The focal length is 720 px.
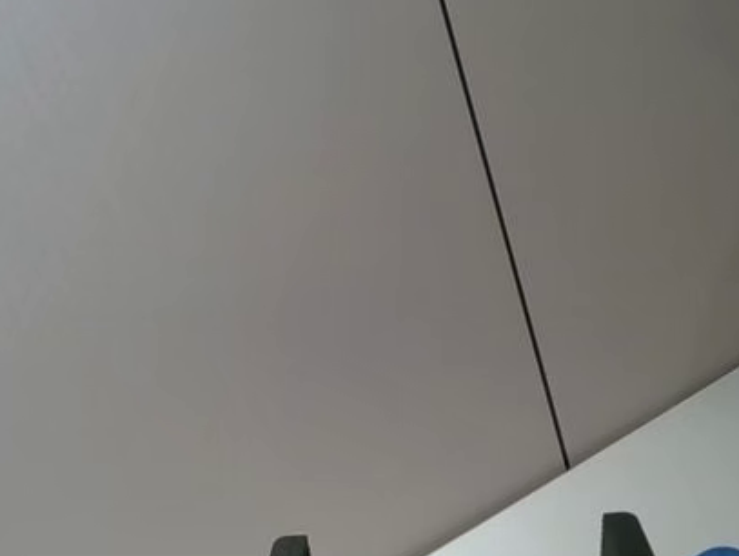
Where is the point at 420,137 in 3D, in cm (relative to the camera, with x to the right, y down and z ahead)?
(3.7, -9.9, 51.1)

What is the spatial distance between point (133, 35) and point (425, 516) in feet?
1.276

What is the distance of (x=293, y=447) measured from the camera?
1.634ft

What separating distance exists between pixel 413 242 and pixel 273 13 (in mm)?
176

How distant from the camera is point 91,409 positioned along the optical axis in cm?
44.5

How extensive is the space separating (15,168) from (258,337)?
6.75 inches

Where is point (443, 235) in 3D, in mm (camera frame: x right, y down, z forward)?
(55, -31, 526)

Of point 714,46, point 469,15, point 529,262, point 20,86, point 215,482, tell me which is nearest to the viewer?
point 20,86

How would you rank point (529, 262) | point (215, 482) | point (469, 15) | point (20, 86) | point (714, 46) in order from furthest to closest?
point (714, 46), point (529, 262), point (469, 15), point (215, 482), point (20, 86)

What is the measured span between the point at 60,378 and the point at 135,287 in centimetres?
6.8

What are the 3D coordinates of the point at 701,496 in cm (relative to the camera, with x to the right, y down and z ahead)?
(24.5, 16.1, 50.1)

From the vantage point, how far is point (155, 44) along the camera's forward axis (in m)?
0.441

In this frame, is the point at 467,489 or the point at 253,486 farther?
the point at 467,489

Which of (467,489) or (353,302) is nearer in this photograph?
(353,302)

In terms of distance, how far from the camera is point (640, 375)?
2.018 ft

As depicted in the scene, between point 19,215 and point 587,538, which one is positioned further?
point 587,538

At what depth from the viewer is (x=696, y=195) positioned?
0.616m

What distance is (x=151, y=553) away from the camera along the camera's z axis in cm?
46.7

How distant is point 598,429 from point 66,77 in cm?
47.8

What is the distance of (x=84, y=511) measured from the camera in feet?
1.472

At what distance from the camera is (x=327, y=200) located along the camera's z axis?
19.27 inches

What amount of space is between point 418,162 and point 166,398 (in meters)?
0.233

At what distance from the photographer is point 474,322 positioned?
54.3 centimetres
